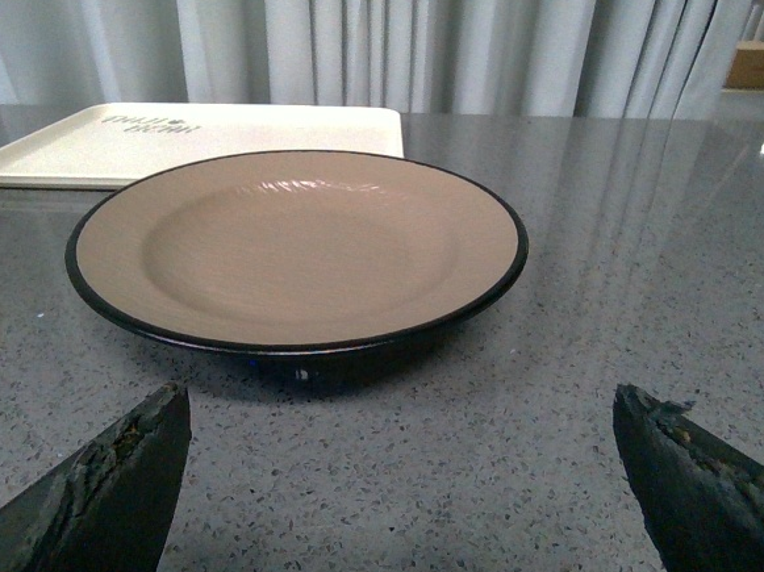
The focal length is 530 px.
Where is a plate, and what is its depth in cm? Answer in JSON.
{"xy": [270, 253], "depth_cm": 30.6}
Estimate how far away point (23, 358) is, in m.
0.248
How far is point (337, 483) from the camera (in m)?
0.188
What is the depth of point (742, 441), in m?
0.208
